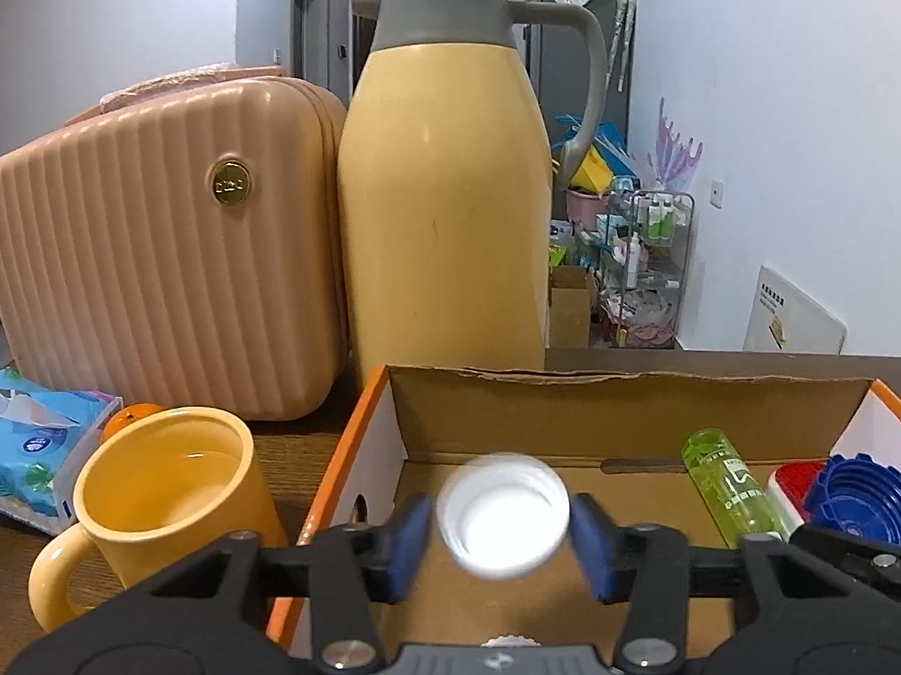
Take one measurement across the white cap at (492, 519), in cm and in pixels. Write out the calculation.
True size ≈ 3.9 cm
Edge pixels: (447, 546), (561, 481)
Size in pixels = √((561 − 447)² + (546 − 481)²) = 131 px
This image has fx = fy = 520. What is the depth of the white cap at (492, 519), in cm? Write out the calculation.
Distance = focal length × true size / size in pixels = 520 × 3.9 / 131 = 15.5 cm
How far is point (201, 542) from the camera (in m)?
0.17
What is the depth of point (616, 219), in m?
2.00
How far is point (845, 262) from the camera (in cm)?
93.8
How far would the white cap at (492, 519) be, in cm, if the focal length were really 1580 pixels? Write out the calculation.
Distance = focal length × true size / size in pixels = 1580 × 3.9 / 131 = 47.0 cm
